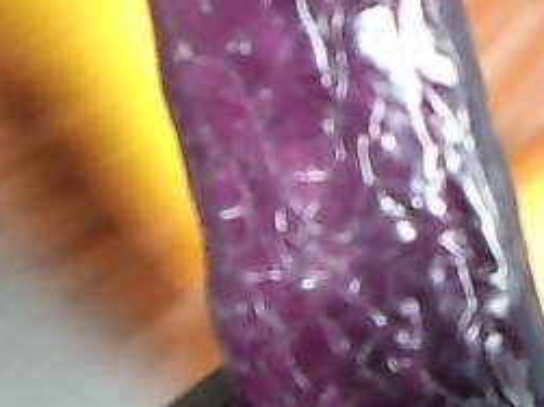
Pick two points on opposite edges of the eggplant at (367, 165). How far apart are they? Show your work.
Physical size ≈ 3.1 cm
Opposite edges: (199, 201), (492, 140)
Size in the image = √((492 − 199)² + (201 − 140)²) = 299 px
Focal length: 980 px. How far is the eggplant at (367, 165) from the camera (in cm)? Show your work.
Distance = focal length × physical size ÷ size in the image = 980 × 3.1 ÷ 299 = 10.2 cm
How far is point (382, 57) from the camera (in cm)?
9.8
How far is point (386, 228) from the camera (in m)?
0.098
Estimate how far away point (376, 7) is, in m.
0.098
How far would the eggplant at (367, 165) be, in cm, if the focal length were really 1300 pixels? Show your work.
Distance = focal length × physical size ÷ size in the image = 1300 × 3.1 ÷ 299 = 13.5 cm
